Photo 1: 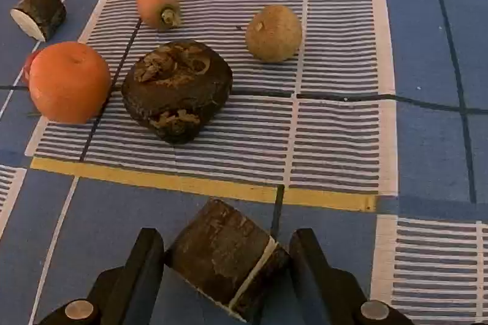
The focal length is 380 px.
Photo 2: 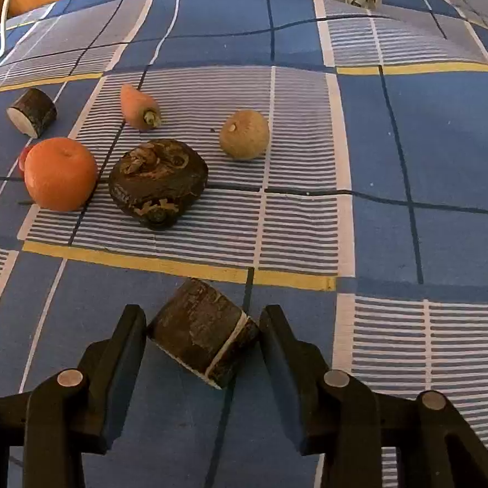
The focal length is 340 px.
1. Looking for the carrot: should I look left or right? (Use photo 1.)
left
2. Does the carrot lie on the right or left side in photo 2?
left
